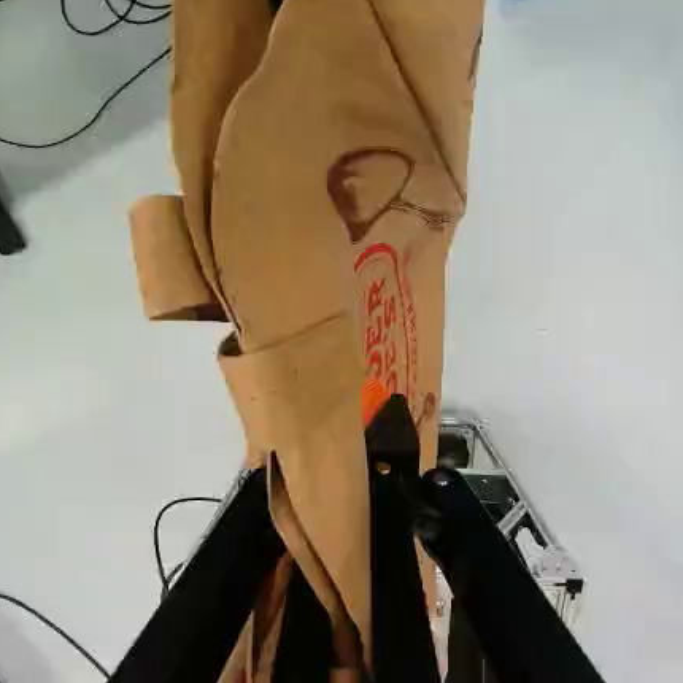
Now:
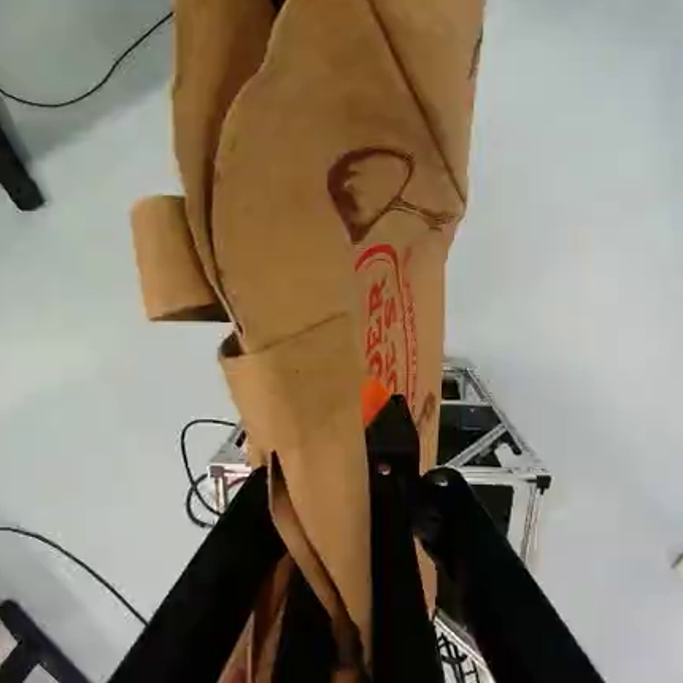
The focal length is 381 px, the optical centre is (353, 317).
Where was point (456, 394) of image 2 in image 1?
[466, 458]
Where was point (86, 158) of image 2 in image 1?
[71, 200]
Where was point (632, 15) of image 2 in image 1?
[642, 55]
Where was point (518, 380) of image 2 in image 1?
[530, 433]
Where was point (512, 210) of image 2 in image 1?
[520, 254]
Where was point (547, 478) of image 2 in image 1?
[578, 582]
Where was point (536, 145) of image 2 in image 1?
[544, 187]
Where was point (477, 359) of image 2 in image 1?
[485, 413]
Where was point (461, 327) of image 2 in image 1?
[468, 377]
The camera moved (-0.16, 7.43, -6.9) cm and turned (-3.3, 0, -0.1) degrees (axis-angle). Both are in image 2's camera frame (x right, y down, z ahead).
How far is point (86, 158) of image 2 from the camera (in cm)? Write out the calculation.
Same point in image 1: (71, 200)
Lens distortion: small
Corrected for the turn = (71, 200) rotated by (3.3, 0, 0.1) degrees = (66, 175)
Disparity in x = 66 − 86 = -20 px
Pixels from centre = 66 − 353 = -287 px
Depth = (focal length × move right − pixels from centre × move ahead) ÷ disparity = (381 × (-0.16) − (-287) × (-6.9)) ÷ (-20) = (-60.96 − 1980.3) ÷ (-20) = -2041.26 ÷ (-20) = 102.1 cm
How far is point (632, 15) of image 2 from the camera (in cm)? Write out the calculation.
Same point in image 1: (642, 55)
Lens distortion: too large to triangulate
Depth ≈ 91.4 cm
